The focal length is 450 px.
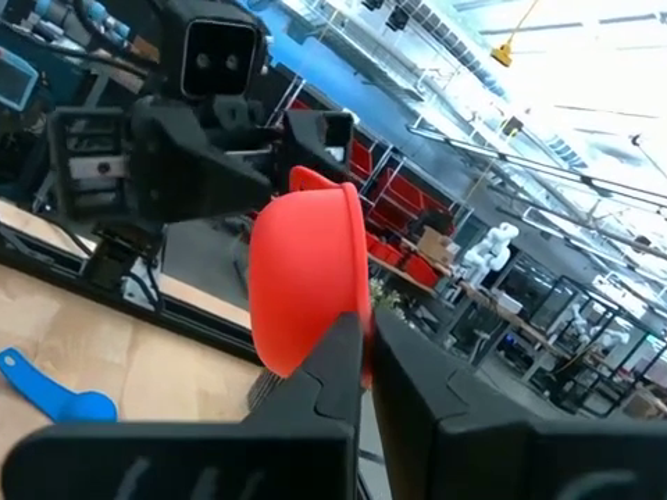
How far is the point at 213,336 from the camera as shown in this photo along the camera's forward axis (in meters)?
0.673

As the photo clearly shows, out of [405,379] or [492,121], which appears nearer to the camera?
[405,379]

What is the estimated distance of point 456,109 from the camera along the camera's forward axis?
4.731 metres

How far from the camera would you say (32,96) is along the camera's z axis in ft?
7.025

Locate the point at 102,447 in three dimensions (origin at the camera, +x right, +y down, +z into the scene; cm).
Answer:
(-1.8, 1.6, 3.4)

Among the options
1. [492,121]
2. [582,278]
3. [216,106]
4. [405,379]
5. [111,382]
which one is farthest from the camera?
[582,278]

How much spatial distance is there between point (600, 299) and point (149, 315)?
221.75 inches

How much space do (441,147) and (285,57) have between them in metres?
1.971

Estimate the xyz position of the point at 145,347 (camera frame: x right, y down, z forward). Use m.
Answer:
(-0.245, 0.127, 0.571)

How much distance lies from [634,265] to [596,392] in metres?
1.483

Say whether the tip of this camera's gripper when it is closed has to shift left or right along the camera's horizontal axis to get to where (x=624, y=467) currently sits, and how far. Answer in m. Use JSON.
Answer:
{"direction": "right", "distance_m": 0.017}

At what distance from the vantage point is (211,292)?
117.70 inches

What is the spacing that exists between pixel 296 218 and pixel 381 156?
480.5 centimetres

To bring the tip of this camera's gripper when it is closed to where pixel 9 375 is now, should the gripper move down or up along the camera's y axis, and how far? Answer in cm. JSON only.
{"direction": "down", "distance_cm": 9.6}

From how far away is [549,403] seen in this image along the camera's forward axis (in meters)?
5.326

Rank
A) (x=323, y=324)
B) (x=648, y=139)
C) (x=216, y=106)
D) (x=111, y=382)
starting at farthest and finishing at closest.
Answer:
(x=648, y=139), (x=111, y=382), (x=216, y=106), (x=323, y=324)

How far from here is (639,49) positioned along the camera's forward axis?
3.174m

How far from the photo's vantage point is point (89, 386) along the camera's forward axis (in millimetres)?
456

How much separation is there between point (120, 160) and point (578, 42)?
4092 millimetres

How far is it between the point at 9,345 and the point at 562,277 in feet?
18.382

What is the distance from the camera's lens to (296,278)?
10.9 cm

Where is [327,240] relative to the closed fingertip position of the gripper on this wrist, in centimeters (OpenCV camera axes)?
(-0.7, -2.1, 0.1)

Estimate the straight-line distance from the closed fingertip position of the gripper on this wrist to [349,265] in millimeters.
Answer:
15

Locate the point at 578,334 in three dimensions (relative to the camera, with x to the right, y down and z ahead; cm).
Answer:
(276.8, 95.3, 516.3)

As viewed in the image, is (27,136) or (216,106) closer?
(216,106)

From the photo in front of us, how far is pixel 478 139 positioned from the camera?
16.577ft

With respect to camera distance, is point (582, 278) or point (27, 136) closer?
point (27, 136)
